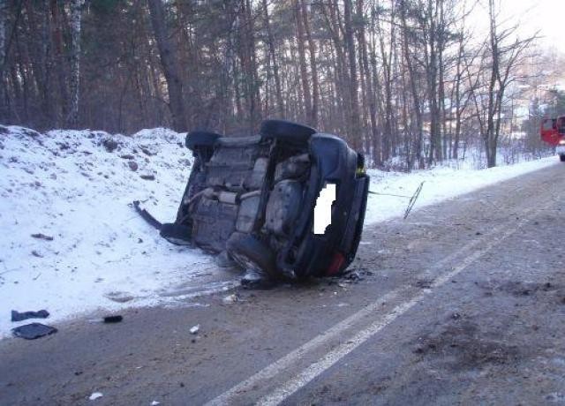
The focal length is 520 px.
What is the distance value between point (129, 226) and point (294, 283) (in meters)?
3.07

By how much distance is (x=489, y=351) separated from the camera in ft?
10.5

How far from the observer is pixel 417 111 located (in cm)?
2536

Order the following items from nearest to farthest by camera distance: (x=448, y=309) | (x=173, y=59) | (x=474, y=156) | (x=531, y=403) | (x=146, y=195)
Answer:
(x=531, y=403) → (x=448, y=309) → (x=146, y=195) → (x=173, y=59) → (x=474, y=156)

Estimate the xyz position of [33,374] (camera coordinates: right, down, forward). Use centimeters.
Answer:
(-160, 110, 331)

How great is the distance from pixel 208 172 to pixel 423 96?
1011 inches

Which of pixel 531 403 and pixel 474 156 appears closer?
pixel 531 403

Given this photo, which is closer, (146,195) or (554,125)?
(146,195)

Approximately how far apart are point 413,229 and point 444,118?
27.5 m

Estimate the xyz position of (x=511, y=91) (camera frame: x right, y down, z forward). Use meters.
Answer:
(21.55, -10.50, 48.53)

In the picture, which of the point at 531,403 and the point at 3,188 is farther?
the point at 3,188

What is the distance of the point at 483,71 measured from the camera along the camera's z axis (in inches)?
1259

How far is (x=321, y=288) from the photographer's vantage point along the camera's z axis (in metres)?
4.82

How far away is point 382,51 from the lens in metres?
30.5

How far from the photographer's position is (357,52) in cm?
2788

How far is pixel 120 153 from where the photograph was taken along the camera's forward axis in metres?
9.51

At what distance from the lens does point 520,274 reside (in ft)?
16.0

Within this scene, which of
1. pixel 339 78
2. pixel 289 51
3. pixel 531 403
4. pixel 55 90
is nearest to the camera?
pixel 531 403

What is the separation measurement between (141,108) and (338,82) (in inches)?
410

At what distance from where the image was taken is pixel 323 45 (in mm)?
31281

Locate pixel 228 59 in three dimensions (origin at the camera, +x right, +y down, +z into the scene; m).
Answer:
(-1.74, -4.59, 16.50)

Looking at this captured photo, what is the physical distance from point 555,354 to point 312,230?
2.24m

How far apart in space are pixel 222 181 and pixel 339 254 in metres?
1.97
